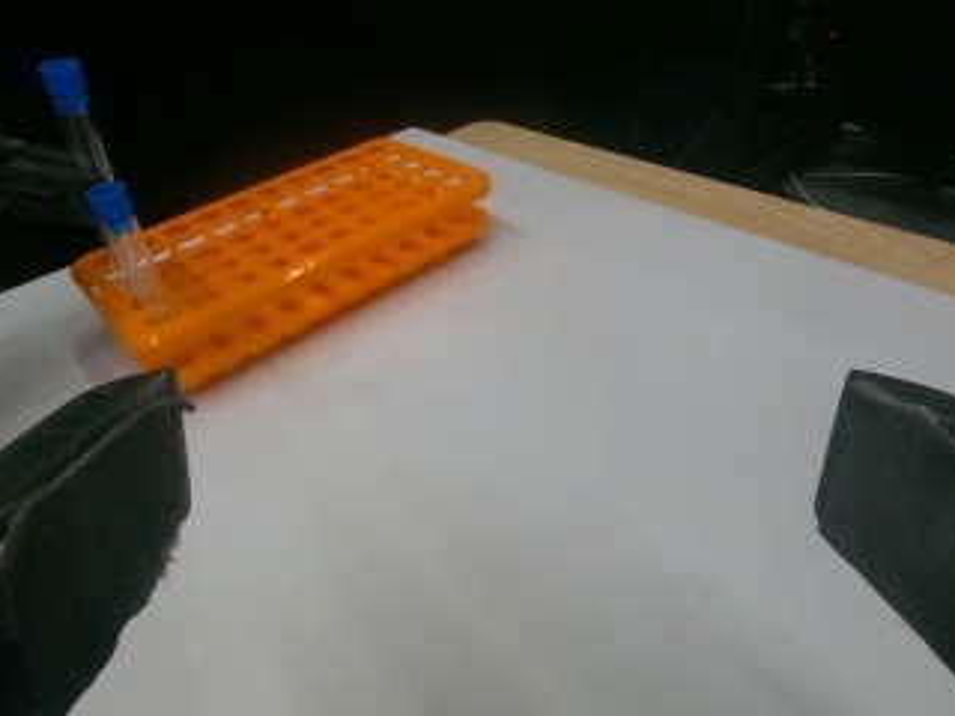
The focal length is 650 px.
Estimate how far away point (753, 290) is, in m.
0.37
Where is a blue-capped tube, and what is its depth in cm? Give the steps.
Location: (138, 281)
Endpoints: (101, 182), (155, 321)
Apparent span = √((155 - 101)² + (321 - 182)²) = 149 px
Physical span ≈ 7.3 cm
Distance from the camera = focal length × physical span / apparent span = 650 × 7.3 / 149 = 31.8 cm
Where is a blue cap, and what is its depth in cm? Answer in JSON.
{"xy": [61, 70], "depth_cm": 26.0}
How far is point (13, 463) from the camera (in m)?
0.07
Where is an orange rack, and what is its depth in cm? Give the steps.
Location: (293, 246)
Endpoints: (114, 333), (480, 170)
Apparent span = √((480 - 114)² + (333 - 170)²) = 401 px
Physical span ≈ 24.1 cm
Distance from the camera = focal length × physical span / apparent span = 650 × 24.1 / 401 = 39.1 cm
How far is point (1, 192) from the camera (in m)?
0.29
